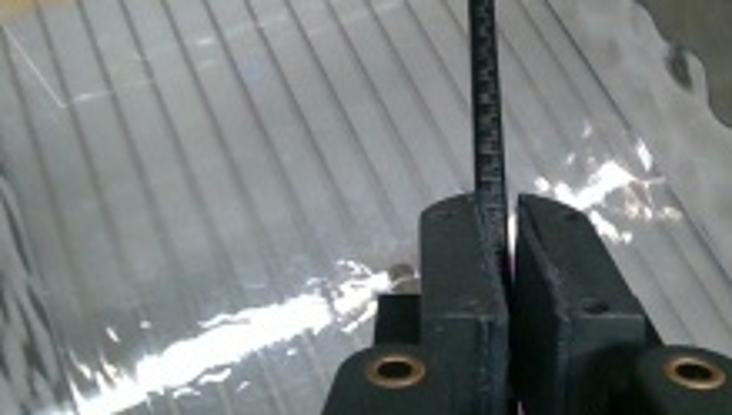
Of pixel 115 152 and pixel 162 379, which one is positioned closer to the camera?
pixel 162 379

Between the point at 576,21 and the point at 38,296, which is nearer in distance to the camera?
the point at 38,296

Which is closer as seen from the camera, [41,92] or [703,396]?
[703,396]

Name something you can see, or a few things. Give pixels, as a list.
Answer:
- chopstick (482,11)

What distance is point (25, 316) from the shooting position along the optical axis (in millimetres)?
152

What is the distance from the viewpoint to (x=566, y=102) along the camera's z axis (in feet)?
0.631

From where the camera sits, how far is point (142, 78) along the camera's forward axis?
0.193m

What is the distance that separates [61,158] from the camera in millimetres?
184

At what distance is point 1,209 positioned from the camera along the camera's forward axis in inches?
6.48

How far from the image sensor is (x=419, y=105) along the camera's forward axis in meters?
0.191

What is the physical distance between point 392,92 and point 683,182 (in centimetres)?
7.8

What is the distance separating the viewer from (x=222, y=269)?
0.173 metres

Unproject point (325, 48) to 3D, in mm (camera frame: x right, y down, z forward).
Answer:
(-10, -43, 198)

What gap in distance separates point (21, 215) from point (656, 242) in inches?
6.02

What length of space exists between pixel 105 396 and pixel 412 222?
7.8 centimetres

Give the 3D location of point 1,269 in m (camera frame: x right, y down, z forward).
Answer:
(-0.070, 0.012, 0.148)

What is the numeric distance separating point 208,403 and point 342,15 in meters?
0.108

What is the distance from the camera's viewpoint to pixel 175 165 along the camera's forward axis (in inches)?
7.21
